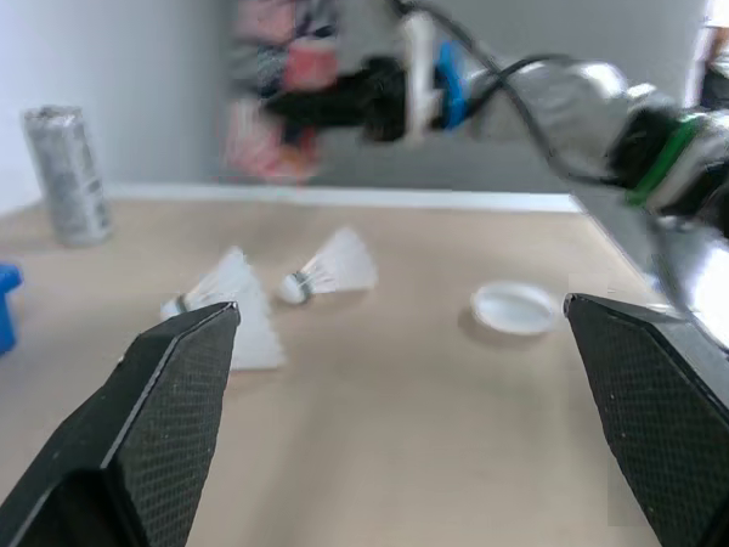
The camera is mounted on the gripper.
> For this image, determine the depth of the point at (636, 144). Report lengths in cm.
35.0cm.
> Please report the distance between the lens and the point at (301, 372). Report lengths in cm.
31.7cm.
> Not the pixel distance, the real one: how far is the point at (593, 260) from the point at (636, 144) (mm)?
151mm.
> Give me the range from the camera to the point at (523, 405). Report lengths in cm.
28.3cm.
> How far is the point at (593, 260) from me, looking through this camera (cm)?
47.3cm.
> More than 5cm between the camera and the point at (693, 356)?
Yes.
